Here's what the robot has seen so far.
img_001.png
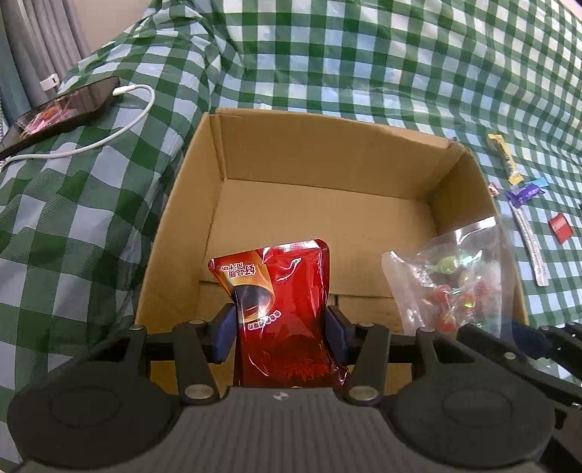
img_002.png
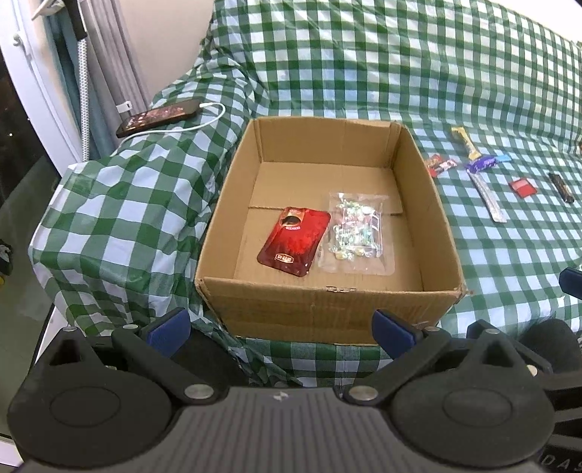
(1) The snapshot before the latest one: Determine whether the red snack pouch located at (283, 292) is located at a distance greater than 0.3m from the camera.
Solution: no
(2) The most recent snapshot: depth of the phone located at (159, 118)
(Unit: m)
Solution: 0.41m
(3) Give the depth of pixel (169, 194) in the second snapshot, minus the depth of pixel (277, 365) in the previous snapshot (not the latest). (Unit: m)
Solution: 0.19m
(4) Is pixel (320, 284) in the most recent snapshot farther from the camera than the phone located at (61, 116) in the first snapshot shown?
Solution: yes
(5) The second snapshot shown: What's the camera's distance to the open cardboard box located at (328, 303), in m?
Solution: 0.26m
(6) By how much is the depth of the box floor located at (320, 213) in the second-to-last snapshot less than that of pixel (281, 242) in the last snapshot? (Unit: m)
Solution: 0.09m
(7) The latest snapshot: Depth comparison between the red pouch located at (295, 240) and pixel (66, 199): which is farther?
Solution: the red pouch located at (295, 240)
